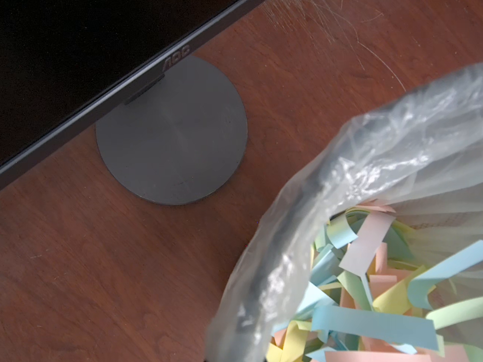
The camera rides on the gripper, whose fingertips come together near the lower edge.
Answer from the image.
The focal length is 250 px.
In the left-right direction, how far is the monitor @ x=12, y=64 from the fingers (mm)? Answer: Close to 109 millimeters left.
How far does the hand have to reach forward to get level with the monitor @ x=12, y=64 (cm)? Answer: Around 7.5 centimeters forward.
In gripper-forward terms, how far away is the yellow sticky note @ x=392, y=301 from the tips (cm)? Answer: Around 7.5 centimeters to go.
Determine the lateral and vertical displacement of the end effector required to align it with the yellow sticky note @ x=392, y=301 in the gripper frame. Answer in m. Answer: The alignment correction needed for the yellow sticky note @ x=392, y=301 in the gripper's frame is 0.114 meters right and 0.053 meters down.
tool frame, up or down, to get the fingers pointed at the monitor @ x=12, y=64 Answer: In the tool frame, the vertical direction toward the monitor @ x=12, y=64 is up.
